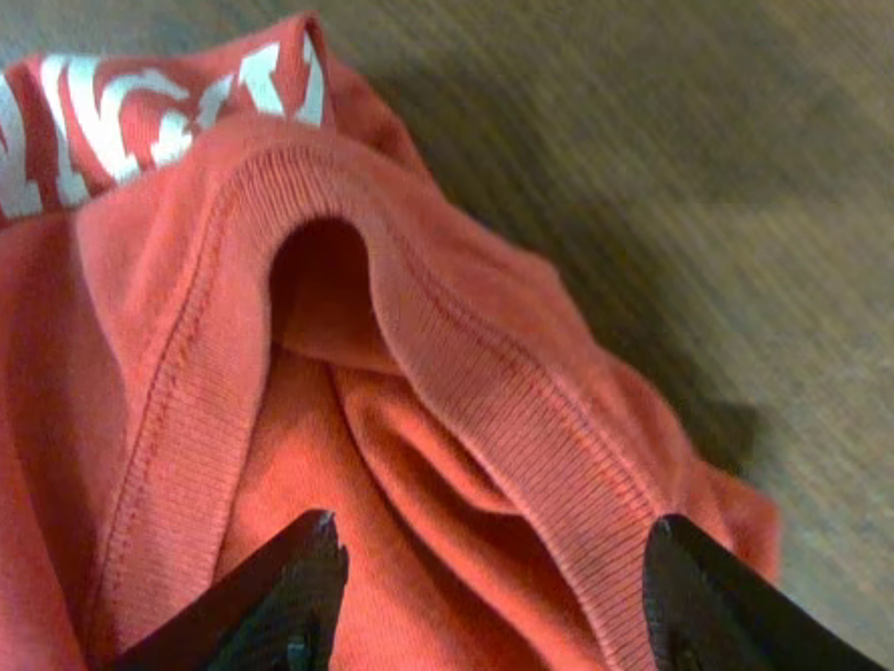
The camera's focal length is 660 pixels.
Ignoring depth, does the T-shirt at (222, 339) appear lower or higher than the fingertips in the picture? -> Higher.
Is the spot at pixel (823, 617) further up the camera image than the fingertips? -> Nope.
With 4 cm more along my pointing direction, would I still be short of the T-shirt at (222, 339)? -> Nope.
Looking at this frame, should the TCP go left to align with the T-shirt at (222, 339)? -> Yep.
